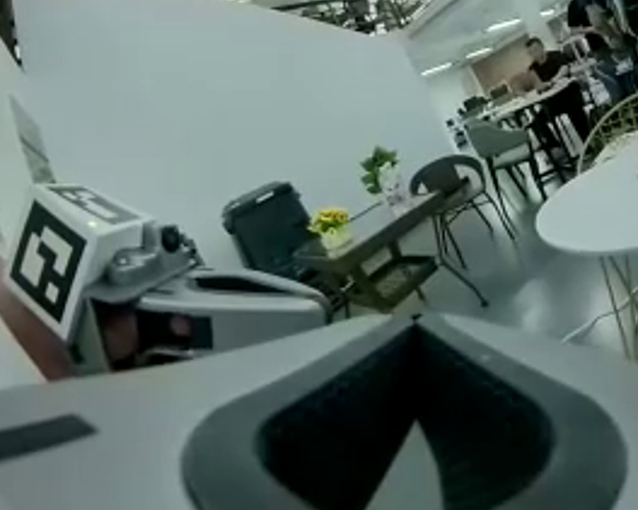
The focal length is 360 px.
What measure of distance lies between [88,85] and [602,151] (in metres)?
3.346

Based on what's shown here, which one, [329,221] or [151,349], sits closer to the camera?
[151,349]

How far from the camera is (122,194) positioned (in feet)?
8.550

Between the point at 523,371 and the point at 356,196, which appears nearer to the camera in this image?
the point at 523,371

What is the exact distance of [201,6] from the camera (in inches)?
116.88

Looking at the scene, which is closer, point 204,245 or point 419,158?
point 204,245

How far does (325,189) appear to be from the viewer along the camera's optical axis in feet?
10.559

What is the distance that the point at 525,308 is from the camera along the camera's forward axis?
1577mm

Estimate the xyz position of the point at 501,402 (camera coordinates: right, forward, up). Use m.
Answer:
(0.035, 0.069, -0.032)

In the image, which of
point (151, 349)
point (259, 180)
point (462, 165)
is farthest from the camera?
point (259, 180)

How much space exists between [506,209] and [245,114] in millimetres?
2388

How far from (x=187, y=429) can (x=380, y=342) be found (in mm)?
48

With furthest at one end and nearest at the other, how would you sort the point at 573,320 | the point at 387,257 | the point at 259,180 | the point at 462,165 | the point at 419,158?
1. the point at 419,158
2. the point at 259,180
3. the point at 462,165
4. the point at 387,257
5. the point at 573,320

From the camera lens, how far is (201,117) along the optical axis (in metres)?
2.877

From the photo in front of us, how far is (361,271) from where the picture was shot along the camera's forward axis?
1.543 metres

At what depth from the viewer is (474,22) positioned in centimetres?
434.9

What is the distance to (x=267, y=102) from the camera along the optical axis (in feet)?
10.216

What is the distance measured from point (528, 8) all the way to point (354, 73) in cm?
268.5

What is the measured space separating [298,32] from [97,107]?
2.038m

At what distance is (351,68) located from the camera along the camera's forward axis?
353.6 cm

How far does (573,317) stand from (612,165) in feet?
2.816

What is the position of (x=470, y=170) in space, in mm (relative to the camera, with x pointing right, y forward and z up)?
(1120, 2528, 604)

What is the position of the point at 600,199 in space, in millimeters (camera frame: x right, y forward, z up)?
(555, 588, 82)
